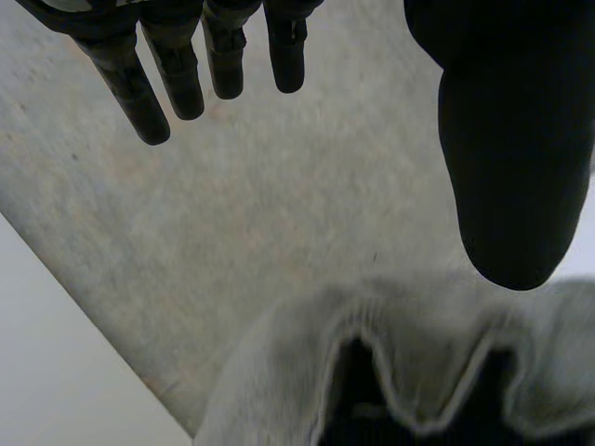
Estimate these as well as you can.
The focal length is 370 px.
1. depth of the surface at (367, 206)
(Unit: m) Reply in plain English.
The range from the camera to the surface at (367, 206) is 0.511 m.
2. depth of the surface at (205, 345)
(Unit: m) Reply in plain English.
The range from the camera to the surface at (205, 345) is 0.515 m.
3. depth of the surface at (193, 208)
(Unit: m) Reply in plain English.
The range from the camera to the surface at (193, 208) is 0.504 m.
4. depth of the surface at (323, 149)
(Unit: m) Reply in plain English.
The range from the camera to the surface at (323, 149) is 0.505 m.
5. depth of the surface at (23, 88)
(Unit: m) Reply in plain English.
The range from the camera to the surface at (23, 88) is 0.487 m.
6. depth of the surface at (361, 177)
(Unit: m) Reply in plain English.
The range from the camera to the surface at (361, 177) is 0.509 m.
